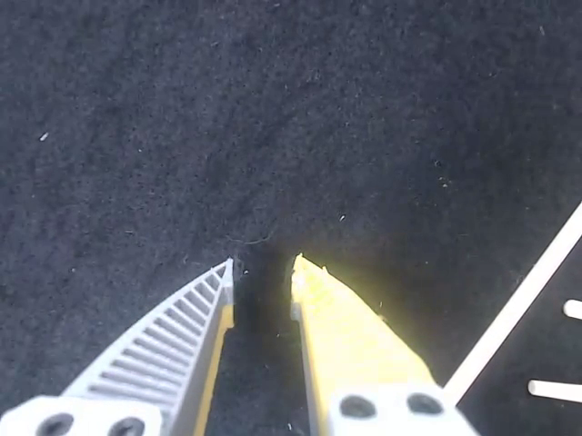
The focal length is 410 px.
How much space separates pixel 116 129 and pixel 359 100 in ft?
0.26

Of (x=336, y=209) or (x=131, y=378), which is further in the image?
(x=336, y=209)

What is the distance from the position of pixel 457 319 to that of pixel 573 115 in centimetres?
7.9

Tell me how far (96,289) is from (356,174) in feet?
0.30

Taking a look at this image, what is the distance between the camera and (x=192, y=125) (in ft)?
0.45

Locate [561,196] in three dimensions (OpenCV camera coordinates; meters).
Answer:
(0.094, -0.005, 0.139)

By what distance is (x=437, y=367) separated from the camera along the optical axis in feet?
0.45

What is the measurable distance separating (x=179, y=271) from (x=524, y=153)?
0.12 meters

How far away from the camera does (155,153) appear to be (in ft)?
0.45

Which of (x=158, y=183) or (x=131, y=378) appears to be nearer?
(x=131, y=378)

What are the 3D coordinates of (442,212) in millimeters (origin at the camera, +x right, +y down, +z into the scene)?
(54, 0, 138)

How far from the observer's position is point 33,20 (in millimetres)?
135

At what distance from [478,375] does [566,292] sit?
40mm

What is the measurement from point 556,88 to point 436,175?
5.1 cm

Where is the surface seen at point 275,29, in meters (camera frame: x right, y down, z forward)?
(-0.002, -0.061, 0.137)

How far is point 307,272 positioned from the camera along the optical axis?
121 millimetres

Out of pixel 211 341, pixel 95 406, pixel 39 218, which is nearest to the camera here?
pixel 95 406

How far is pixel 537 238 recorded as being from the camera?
13.8 cm

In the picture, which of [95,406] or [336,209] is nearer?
[95,406]

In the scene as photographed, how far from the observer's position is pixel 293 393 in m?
0.14

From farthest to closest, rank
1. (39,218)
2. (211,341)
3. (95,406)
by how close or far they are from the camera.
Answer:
(39,218)
(211,341)
(95,406)

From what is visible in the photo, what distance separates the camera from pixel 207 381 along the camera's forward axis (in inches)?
3.78

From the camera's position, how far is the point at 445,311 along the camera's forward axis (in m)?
0.14
